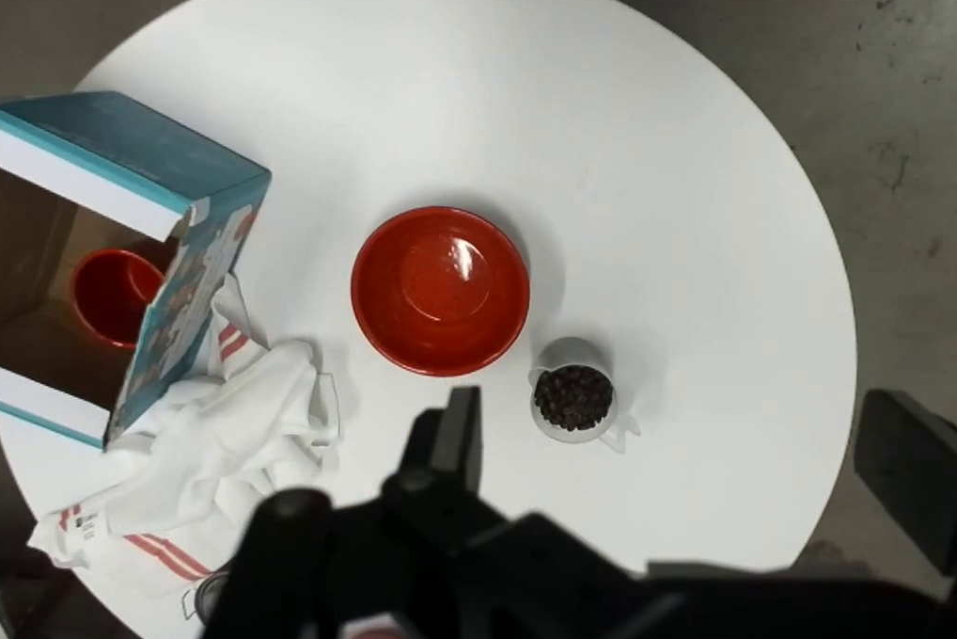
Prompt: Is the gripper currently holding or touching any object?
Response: The gripper does not appear to be holding or touching any object.

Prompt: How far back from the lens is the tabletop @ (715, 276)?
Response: approximately 69 cm

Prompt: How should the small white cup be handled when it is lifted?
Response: It should be grasped securely and kept upright so that its contents do not spill.

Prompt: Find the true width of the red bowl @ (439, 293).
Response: approximately 16 cm

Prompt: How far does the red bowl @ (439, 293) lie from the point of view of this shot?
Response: approximately 68 cm

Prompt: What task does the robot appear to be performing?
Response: The robot may be preparing to pour the dark contents of the small cup into the empty bowl, although the task is not certain.

